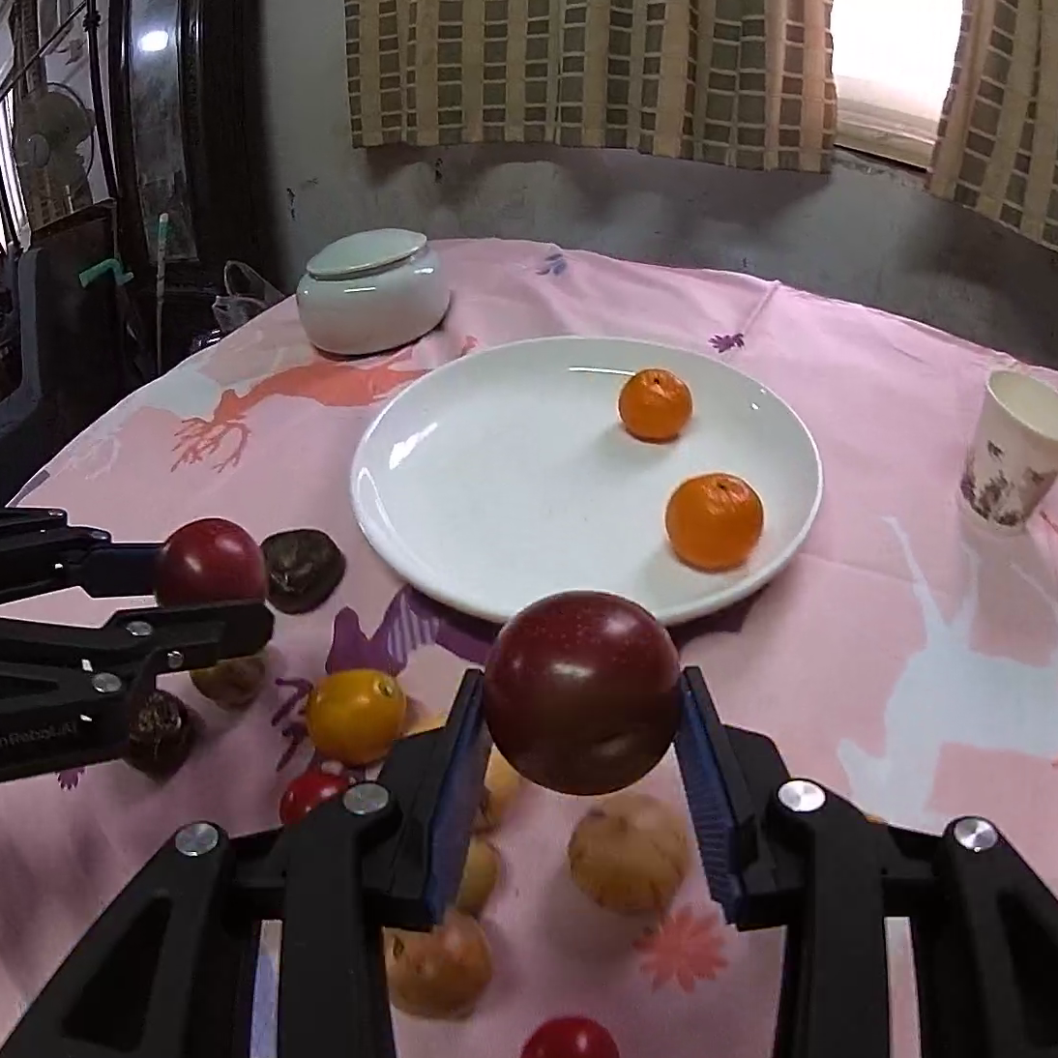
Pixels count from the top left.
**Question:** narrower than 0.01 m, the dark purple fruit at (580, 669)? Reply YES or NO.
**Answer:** NO.

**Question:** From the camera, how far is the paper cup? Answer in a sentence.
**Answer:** In this image, the depth of the paper cup is roughly 0.246 m.

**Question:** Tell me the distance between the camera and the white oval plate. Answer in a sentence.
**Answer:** The distance from the camera to the white oval plate is 0.334 m.

